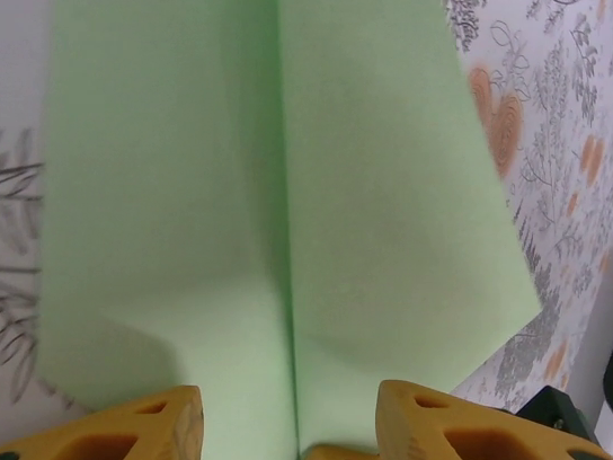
Question: Can you see if the paper located at (170, 256) is left of the fingertips?
Answer: yes

